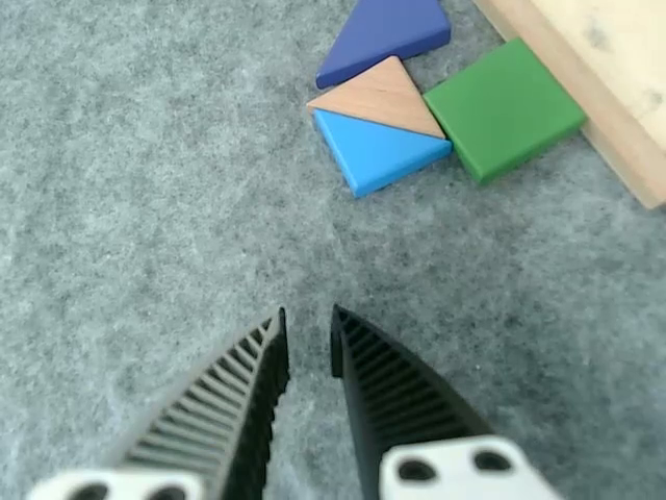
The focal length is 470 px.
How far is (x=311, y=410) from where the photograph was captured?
14.2 centimetres

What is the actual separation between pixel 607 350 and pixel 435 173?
2.85 inches

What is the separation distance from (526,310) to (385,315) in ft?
0.137

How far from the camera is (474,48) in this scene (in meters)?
0.163

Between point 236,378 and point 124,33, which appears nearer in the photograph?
point 236,378

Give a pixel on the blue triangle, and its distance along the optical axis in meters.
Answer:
(380, 151), 0.151 meters

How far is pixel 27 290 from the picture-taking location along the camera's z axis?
0.169m

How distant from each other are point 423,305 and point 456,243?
0.022 m

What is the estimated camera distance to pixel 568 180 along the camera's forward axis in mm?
147

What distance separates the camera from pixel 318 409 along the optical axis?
0.142 m

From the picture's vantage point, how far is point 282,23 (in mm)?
176

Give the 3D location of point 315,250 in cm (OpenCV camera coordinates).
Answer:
(-0.2, 0.2, 15.7)

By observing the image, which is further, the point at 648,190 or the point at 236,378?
the point at 648,190

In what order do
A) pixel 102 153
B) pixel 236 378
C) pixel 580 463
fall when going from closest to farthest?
pixel 236 378, pixel 580 463, pixel 102 153

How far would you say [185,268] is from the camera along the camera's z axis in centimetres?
16.2

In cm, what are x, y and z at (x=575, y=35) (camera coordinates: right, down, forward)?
(8.0, -6.6, 15.1)

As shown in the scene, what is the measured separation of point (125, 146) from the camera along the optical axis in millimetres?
177

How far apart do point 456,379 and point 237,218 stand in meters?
0.088
